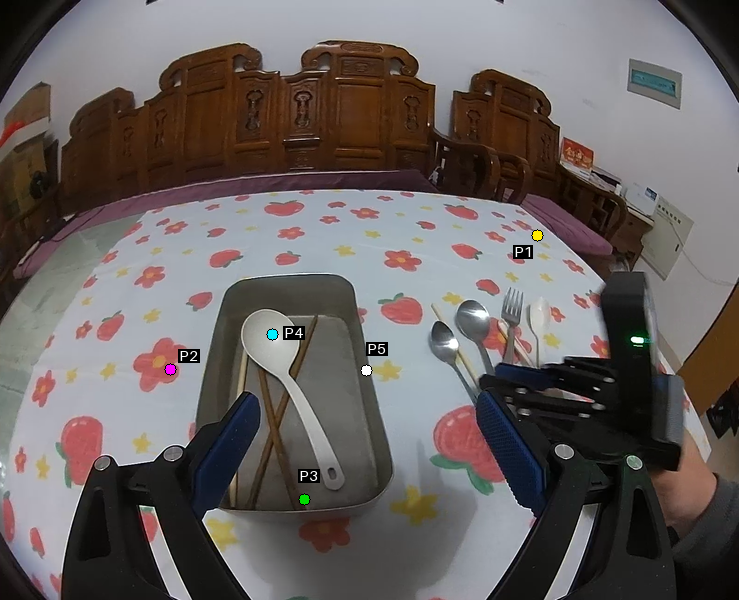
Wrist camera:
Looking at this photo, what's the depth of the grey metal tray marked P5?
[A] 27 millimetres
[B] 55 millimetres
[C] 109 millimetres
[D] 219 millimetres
D

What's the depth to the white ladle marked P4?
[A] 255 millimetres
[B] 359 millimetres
A

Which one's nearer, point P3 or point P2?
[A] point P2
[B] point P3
B

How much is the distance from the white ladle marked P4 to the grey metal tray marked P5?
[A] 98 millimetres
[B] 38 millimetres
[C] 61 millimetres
A

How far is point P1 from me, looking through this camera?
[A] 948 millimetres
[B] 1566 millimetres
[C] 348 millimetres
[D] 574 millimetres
D

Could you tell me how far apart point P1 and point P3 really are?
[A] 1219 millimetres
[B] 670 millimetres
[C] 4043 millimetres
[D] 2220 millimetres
B

